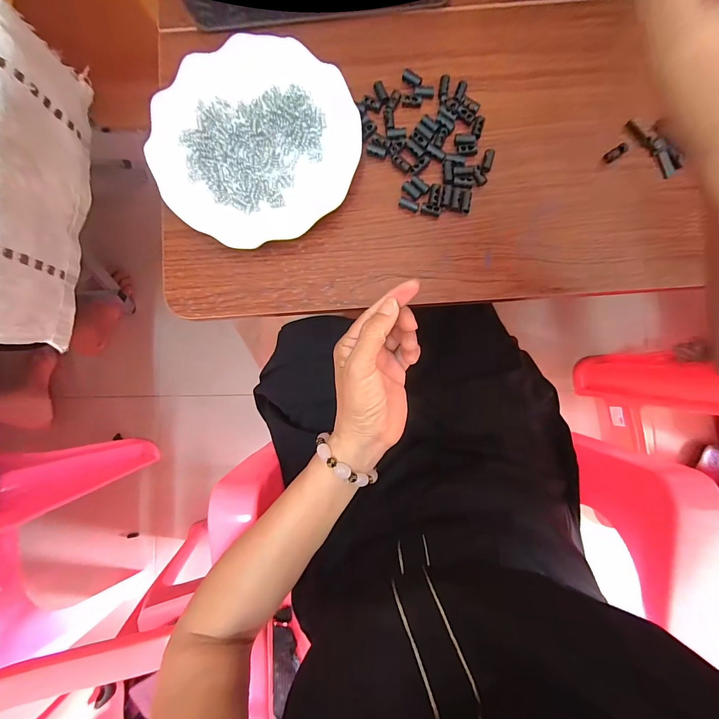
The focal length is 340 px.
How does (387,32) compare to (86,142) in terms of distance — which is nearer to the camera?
(387,32)

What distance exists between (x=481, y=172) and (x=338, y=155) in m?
0.132

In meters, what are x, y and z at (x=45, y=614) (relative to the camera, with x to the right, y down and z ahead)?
(-0.521, 0.423, 0.569)

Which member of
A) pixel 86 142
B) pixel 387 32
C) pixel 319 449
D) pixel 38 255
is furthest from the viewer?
pixel 86 142

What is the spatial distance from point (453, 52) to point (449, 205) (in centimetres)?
16.1

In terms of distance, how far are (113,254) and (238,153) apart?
0.675 m

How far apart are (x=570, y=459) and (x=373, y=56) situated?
0.529 meters

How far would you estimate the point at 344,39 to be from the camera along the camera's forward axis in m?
0.338

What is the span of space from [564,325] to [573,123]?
1.820 feet

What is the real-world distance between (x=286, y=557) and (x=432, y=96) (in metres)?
0.433

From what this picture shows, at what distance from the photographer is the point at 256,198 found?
0.316 m

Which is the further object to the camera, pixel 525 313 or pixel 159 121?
pixel 525 313

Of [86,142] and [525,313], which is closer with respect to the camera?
[86,142]

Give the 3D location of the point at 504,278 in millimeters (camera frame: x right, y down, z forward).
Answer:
(133, -74, 314)

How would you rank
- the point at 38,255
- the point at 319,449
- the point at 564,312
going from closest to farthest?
the point at 319,449, the point at 38,255, the point at 564,312

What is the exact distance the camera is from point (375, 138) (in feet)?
1.057

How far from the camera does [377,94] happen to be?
325 millimetres

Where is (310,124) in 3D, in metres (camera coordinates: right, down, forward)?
(-0.045, -0.217, 0.317)

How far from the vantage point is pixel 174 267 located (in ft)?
1.054

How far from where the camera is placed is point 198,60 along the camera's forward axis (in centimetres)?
30.9

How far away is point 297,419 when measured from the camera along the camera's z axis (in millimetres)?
417

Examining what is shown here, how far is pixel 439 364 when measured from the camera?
0.431 meters

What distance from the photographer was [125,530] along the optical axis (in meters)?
0.878
